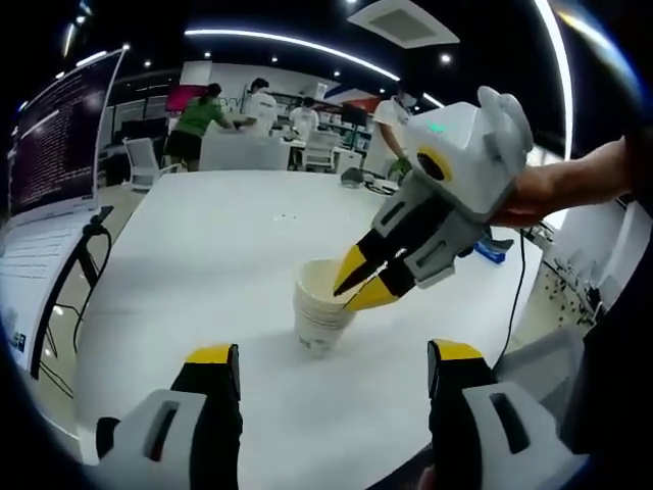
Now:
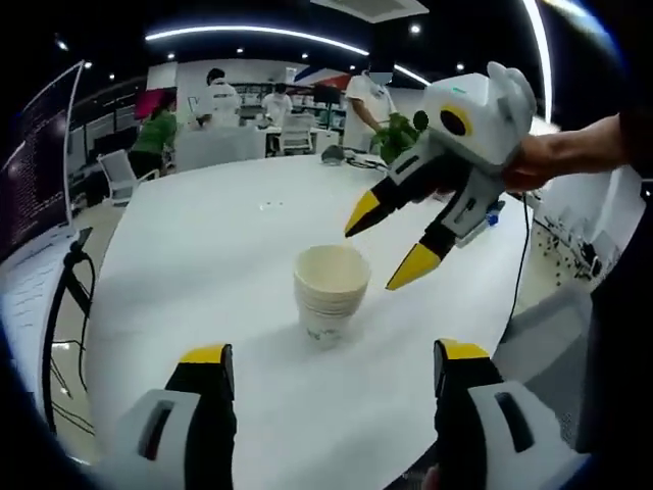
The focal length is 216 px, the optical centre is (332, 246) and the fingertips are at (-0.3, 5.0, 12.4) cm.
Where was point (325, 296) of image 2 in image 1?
[324, 306]
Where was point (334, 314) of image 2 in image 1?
[328, 325]
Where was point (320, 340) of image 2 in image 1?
[311, 349]
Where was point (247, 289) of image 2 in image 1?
[251, 292]
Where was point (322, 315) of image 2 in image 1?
[317, 325]
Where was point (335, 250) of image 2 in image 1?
[334, 264]
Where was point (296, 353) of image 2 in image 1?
[288, 359]
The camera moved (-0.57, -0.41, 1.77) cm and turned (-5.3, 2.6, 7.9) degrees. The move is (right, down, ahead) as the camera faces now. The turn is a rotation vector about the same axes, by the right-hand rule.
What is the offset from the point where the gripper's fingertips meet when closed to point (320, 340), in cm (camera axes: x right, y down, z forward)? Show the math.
In image 1: (311, 349)
Lens distortion: too large to triangulate
Estimated depth ~ 24.5 cm
Right of the camera ~ -1.4 cm
Down from the camera ~ 11.3 cm
Offset = (right, down, depth) - fingertips = (-1.4, 11.3, 24.5) - (-0.3, 5.0, 12.4) = (-1.1, 6.3, 12.1) cm
Would closing now pinch that exact spot? no
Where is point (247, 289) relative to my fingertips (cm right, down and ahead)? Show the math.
In image 1: (251, 292)
Lens distortion: small
Corrected for the turn = (251, 292) rotated by (5.3, -2.6, -7.9) degrees = (247, 283)
Parallax in y = 283 - 289 = -6 px, too small to triangulate
Estimated depth ~ 32.9 cm
Right of the camera ~ -13.8 cm
Down from the camera ~ 6.9 cm
Offset = (right, down, depth) - fingertips = (-13.8, 6.9, 32.9) - (-0.3, 5.0, 12.4) = (-13.5, 1.9, 20.5) cm
Would closing now pinch that exact spot? no
